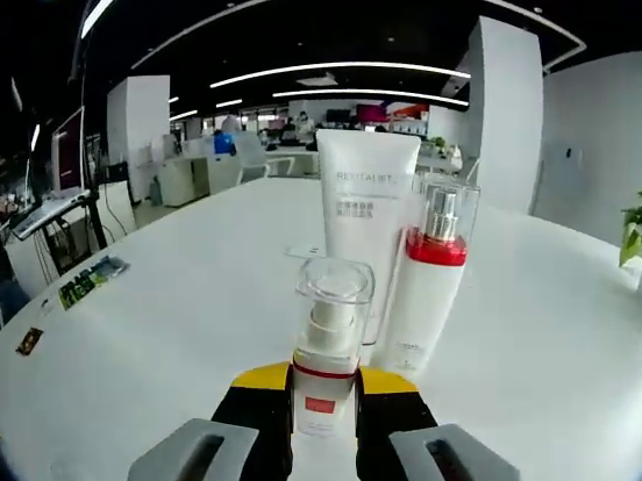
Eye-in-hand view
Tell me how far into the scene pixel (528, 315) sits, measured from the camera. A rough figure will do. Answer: 23 centimeters
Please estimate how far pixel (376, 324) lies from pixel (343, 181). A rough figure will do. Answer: 10 centimeters
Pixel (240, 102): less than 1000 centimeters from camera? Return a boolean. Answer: True
